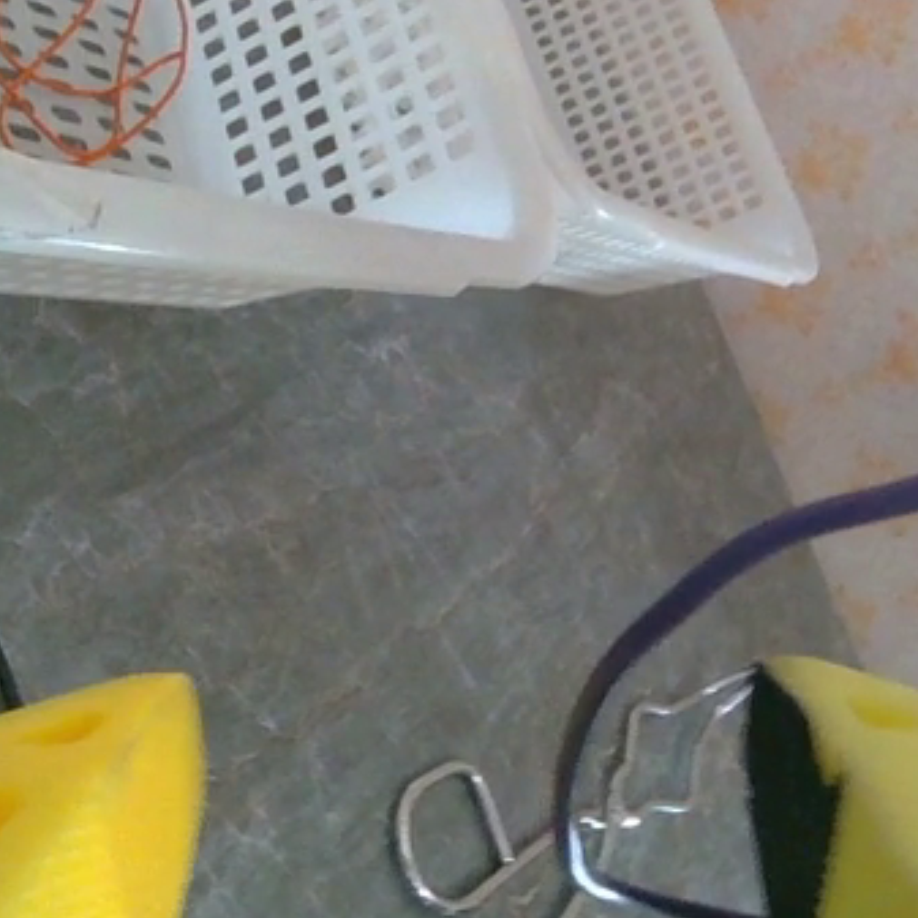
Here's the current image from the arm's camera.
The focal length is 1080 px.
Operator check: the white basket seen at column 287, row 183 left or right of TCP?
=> That's left.
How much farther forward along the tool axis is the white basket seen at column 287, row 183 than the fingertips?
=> Around 0.255 meters forward.
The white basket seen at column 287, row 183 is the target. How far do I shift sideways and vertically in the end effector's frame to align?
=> Move 0.061 meters left and 0.037 meters down.
